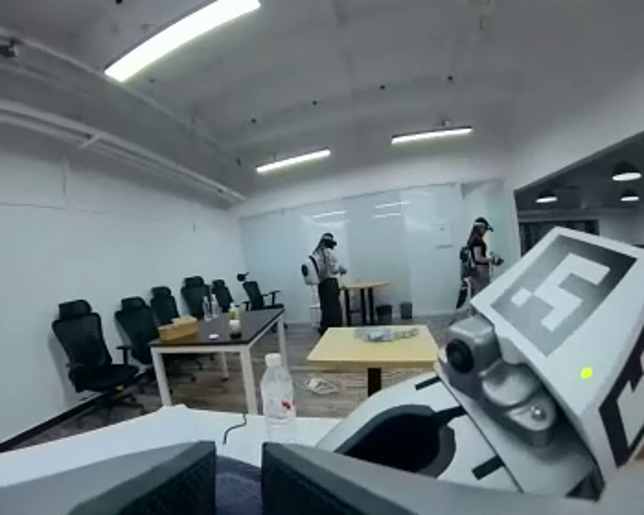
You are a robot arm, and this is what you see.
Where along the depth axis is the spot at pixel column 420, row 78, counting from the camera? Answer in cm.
In this image, the depth of the spot at pixel column 420, row 78 is roughly 396 centimeters.

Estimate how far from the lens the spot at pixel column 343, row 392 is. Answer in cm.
From where the picture was taken, the spot at pixel column 343, row 392 is about 234 centimeters away.

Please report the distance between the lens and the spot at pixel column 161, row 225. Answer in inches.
The distance between the lens and the spot at pixel column 161, row 225 is 138 inches.

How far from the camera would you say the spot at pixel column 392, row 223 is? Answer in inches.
The distance from the camera to the spot at pixel column 392, row 223 is 205 inches.

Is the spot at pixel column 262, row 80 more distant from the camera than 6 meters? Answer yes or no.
no

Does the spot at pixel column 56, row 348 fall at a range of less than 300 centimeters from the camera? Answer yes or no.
yes

